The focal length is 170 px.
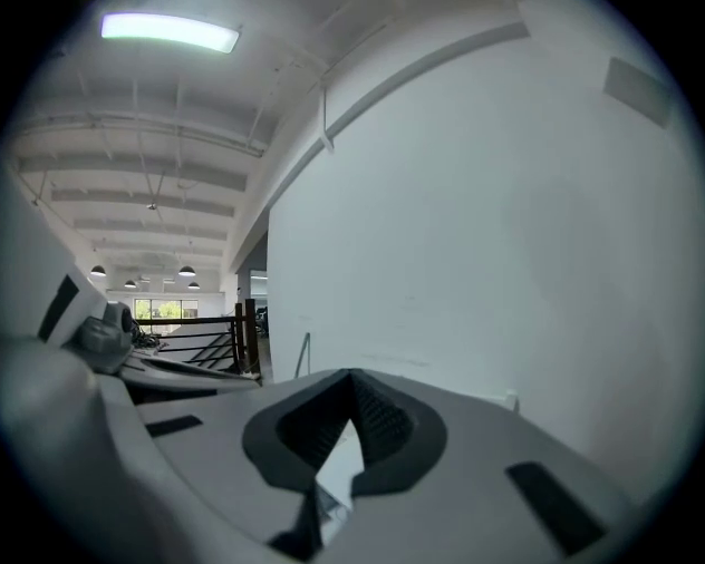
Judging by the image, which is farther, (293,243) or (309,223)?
(293,243)

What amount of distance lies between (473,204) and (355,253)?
43.3 centimetres

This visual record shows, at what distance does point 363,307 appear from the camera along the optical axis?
614 mm

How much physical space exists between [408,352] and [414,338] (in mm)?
50

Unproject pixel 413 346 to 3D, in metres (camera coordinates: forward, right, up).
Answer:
(0.464, 0.179, -0.190)

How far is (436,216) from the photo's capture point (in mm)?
431

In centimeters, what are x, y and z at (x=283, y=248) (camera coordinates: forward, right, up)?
(118.8, -51.0, 25.3)

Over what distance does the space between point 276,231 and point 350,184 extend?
0.923 meters

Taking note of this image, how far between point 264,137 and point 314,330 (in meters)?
2.677

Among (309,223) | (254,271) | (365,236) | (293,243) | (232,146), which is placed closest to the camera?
(365,236)

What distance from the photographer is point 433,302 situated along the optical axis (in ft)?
1.417

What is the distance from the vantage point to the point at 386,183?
55.8 cm

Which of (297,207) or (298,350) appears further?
(297,207)

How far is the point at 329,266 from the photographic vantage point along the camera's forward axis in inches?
30.29

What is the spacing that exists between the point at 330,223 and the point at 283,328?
2.622 feet

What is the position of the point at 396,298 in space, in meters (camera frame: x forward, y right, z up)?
(0.516, 0.138, -0.051)

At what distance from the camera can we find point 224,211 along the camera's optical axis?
10.099 feet

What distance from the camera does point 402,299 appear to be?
1.648 feet

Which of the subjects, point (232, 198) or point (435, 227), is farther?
point (232, 198)

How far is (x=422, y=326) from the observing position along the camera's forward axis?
451 millimetres

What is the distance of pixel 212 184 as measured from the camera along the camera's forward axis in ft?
7.504

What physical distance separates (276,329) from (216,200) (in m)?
3.481

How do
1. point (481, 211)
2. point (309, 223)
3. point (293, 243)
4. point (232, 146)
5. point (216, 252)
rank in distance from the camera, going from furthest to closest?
point (216, 252) → point (232, 146) → point (293, 243) → point (309, 223) → point (481, 211)
